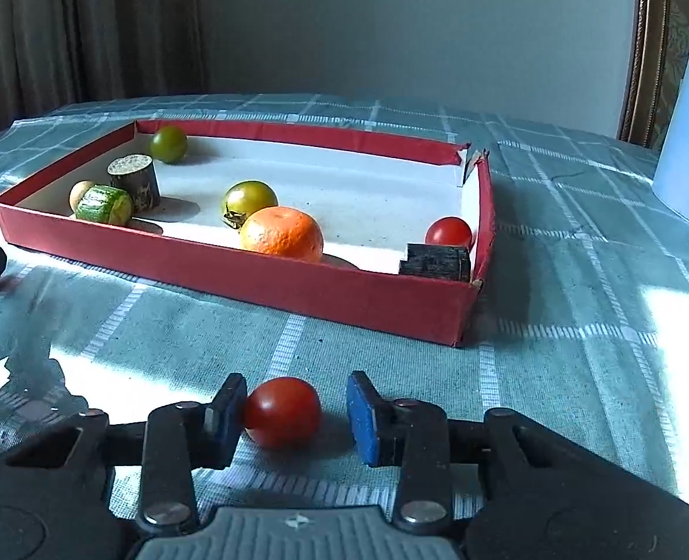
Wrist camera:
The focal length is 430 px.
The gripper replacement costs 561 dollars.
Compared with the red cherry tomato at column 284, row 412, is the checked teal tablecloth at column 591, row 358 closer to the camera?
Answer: no
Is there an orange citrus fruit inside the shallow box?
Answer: Yes, there is an orange citrus fruit in the box.
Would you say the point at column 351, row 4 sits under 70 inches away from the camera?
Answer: yes
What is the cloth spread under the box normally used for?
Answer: Covering a table
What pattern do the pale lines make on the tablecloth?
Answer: Checked
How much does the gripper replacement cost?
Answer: The gripper replacement costs 561 dollars.
